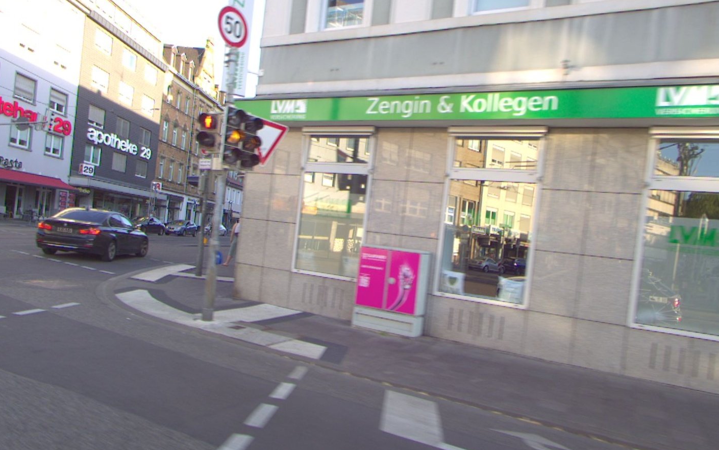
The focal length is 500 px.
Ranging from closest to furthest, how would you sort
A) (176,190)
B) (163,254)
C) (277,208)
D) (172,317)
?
1. (172,317)
2. (277,208)
3. (163,254)
4. (176,190)

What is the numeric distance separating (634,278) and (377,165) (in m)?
4.26

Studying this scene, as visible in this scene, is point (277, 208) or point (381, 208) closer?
point (381, 208)

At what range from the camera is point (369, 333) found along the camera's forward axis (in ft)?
26.0

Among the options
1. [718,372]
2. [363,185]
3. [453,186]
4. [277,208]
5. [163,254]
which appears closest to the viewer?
[718,372]

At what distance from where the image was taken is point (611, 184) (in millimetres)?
6921

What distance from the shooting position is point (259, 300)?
31.8 feet

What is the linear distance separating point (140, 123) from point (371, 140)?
1798 inches

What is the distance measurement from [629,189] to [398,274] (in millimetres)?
3491

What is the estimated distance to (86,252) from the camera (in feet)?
44.0

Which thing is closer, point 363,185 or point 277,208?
point 277,208

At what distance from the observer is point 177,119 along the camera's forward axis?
5727 cm

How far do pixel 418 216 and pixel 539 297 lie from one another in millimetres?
2249

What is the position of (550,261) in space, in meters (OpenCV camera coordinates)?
(2.76, 0.52, 7.22)

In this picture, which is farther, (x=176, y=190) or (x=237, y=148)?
(x=176, y=190)

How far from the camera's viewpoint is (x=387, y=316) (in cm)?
798

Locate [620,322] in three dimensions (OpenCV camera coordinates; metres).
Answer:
(3.55, 1.28, 6.73)

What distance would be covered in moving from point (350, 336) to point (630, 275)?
4.03 meters

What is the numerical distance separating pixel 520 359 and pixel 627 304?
1.60 metres

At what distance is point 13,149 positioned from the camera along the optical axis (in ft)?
112

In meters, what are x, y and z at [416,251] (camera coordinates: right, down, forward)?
(0.90, 0.40, 7.88)

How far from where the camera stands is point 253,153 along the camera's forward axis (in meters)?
8.21

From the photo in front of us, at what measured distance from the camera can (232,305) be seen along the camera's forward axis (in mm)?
9260
